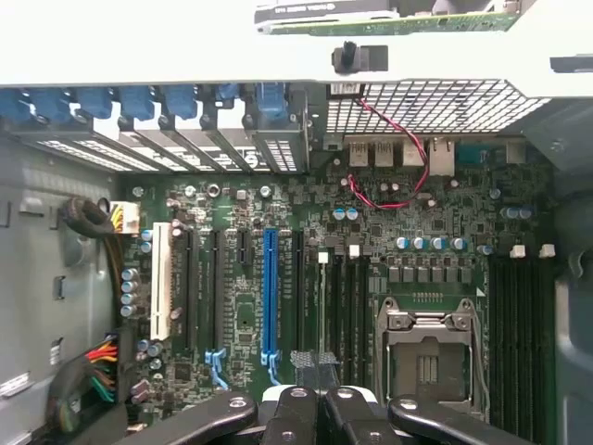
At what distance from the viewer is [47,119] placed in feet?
0.582

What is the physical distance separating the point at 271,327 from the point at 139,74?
192 mm

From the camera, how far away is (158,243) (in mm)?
271

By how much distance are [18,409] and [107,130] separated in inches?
6.21

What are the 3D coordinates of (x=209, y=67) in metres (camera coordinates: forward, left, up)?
(0.131, 0.031, 0.058)

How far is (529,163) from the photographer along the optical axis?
27.2 centimetres

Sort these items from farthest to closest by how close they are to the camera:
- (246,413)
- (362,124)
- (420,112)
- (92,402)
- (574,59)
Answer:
(92,402)
(362,124)
(420,112)
(574,59)
(246,413)

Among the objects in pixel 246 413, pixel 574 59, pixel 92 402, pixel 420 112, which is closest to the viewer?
pixel 246 413

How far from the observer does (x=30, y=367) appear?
203mm

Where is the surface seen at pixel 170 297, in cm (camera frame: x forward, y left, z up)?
(28.2, 9.7, -5.4)

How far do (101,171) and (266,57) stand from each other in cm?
19.2

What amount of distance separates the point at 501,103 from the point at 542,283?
0.152 m

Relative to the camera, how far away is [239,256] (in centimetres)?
27.3

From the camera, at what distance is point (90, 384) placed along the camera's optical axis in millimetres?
255

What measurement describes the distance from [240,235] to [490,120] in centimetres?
18.0

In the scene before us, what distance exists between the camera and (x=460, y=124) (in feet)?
0.735

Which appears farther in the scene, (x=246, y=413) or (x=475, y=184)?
(x=475, y=184)

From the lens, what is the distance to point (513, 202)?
0.892ft

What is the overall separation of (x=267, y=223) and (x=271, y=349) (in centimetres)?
9.4

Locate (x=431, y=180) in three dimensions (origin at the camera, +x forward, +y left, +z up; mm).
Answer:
(274, -102, 35)

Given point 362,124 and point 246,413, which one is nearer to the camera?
point 246,413

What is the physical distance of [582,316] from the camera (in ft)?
0.805
